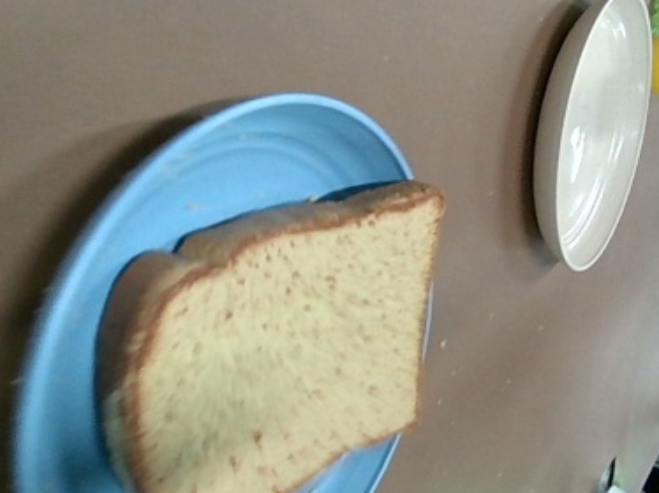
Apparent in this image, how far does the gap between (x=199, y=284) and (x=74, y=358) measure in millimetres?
42

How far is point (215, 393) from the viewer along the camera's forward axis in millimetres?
224

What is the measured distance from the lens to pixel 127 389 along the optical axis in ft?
0.637

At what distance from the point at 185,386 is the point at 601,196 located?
426 millimetres

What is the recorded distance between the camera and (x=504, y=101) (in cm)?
40.2

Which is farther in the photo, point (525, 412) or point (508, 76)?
point (525, 412)

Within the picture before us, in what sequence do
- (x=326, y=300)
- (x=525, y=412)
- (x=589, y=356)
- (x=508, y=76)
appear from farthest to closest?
1. (x=589, y=356)
2. (x=525, y=412)
3. (x=508, y=76)
4. (x=326, y=300)

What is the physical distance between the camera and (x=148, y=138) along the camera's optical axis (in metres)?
0.212

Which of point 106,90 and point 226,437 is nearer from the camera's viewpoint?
point 106,90

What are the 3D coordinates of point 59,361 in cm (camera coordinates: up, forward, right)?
(-3.1, 18.7, -7.3)

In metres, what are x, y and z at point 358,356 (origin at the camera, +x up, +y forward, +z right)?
(-0.046, 0.280, 0.012)

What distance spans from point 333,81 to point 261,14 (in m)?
0.046

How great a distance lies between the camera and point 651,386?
1.036 m

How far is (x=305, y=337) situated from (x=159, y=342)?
0.067 metres

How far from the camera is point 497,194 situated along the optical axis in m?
0.418

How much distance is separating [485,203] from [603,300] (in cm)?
34.0

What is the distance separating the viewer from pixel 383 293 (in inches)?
11.15

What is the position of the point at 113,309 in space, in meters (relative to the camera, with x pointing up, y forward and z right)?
(-0.018, 0.200, -0.062)

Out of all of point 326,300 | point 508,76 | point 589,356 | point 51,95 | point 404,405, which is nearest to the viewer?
point 51,95

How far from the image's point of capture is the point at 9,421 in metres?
0.189

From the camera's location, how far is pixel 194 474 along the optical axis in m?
0.223

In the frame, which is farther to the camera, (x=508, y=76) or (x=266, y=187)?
(x=508, y=76)

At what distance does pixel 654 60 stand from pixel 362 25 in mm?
392
